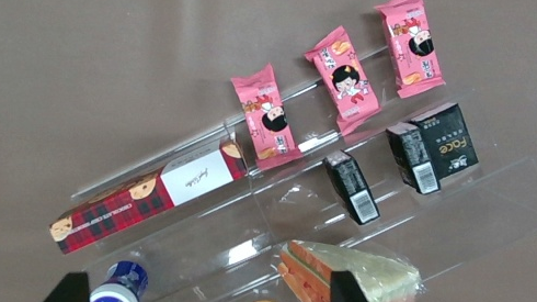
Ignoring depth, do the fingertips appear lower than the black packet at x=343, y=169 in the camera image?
yes
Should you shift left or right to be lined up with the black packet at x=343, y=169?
right
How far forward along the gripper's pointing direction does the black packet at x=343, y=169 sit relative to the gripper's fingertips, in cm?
~29.4 cm
